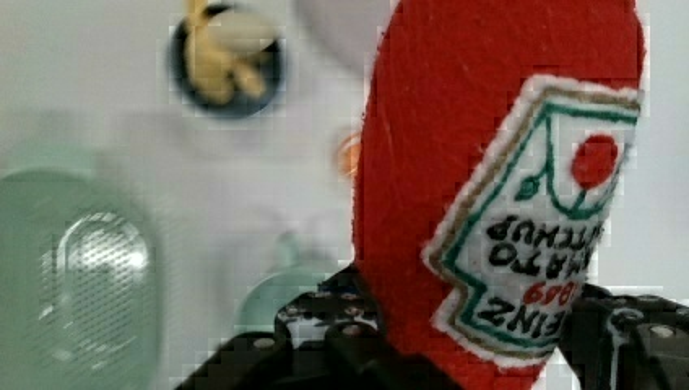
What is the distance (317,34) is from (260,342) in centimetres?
45.2

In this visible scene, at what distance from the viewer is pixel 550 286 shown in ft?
0.40

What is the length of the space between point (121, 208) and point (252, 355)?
18.27 inches

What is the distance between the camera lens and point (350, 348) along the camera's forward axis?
102 mm

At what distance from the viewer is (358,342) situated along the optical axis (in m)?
0.10

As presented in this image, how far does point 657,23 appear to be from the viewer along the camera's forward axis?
512mm

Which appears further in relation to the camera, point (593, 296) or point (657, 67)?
point (657, 67)

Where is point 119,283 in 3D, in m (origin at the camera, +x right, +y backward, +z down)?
(-0.233, -0.504, 0.094)

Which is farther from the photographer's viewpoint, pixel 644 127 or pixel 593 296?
pixel 644 127

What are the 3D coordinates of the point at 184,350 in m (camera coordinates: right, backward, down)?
(-0.166, -0.498, 0.159)

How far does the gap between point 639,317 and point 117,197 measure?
0.50 meters

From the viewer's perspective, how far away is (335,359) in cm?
10.2

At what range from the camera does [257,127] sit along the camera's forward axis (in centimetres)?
50.9

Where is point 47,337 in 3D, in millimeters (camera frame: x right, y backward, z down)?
(-300, -495, 146)

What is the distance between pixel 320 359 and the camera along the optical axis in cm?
10.7

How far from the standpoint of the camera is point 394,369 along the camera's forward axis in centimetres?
8.6

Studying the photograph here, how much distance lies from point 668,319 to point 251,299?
43.0 centimetres

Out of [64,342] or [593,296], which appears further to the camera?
[64,342]

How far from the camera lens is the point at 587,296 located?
0.13m

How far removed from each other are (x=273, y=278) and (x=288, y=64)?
0.22 m

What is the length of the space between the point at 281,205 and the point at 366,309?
0.39 meters
